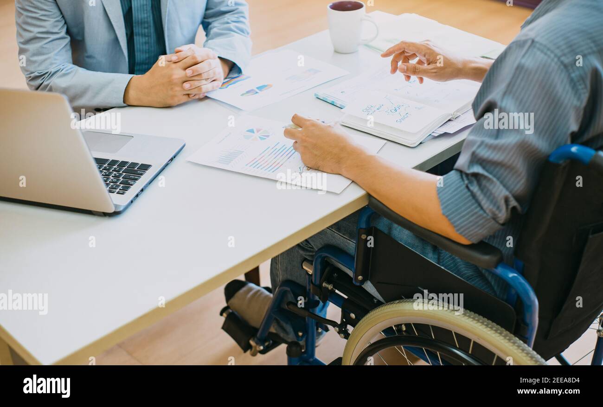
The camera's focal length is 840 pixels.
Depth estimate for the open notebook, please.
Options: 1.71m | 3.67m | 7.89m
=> 1.71m
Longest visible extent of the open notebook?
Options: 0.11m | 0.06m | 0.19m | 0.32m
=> 0.32m
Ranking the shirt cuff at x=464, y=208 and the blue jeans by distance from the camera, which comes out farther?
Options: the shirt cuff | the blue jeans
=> the blue jeans
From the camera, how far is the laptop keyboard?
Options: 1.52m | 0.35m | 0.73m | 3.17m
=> 1.52m
